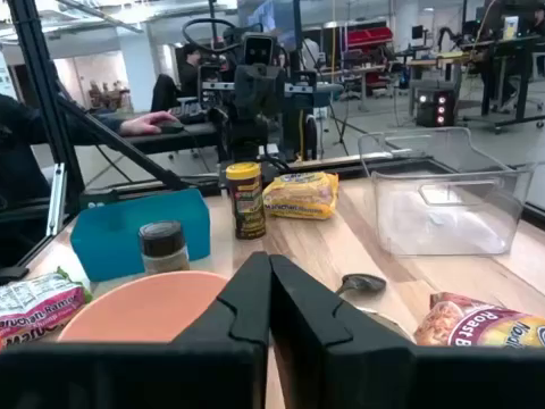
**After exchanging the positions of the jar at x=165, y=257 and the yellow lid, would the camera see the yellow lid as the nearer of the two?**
yes

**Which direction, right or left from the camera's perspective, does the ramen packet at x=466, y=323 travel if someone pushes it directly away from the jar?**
right

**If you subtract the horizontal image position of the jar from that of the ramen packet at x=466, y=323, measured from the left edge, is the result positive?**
yes

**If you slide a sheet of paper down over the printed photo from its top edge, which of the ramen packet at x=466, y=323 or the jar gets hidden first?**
the jar

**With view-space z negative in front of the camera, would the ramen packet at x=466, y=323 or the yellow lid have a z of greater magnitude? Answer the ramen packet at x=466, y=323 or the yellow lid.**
the yellow lid

